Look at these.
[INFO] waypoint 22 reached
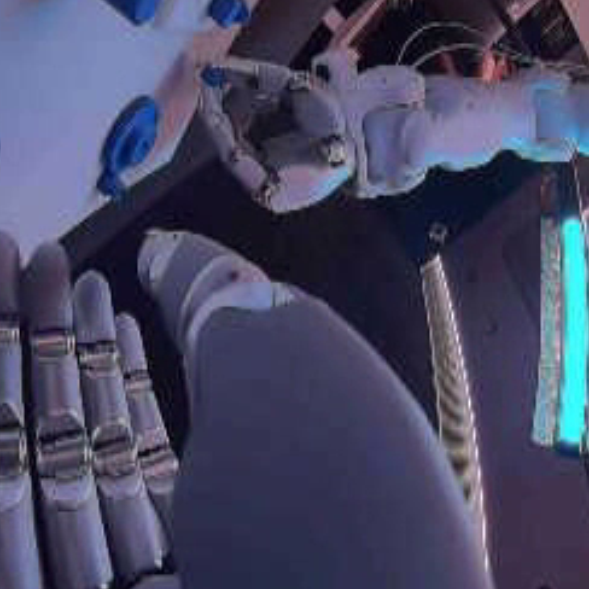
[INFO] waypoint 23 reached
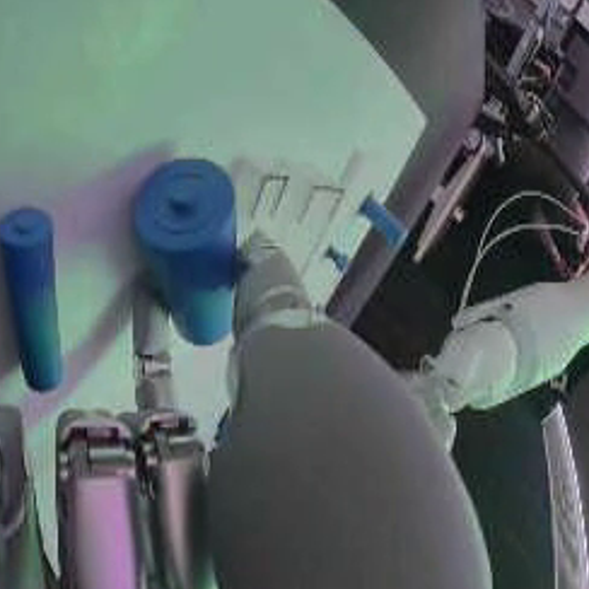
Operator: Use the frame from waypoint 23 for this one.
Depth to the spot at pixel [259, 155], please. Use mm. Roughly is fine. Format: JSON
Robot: {"result_mm": 144}
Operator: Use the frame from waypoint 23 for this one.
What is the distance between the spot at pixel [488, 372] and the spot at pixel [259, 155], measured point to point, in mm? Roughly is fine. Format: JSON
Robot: {"result_mm": 392}
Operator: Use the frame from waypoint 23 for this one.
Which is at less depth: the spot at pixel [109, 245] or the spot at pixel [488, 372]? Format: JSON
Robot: {"result": "spot at pixel [109, 245]"}
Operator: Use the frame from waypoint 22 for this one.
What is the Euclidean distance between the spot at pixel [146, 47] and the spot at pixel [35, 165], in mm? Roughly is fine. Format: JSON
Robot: {"result_mm": 97}
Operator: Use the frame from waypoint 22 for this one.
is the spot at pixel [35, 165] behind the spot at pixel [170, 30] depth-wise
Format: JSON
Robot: {"result": false}
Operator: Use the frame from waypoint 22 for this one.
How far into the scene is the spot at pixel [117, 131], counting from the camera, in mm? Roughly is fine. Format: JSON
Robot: {"result_mm": 224}
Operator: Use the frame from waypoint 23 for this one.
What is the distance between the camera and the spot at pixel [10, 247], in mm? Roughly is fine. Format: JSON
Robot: {"result_mm": 57}
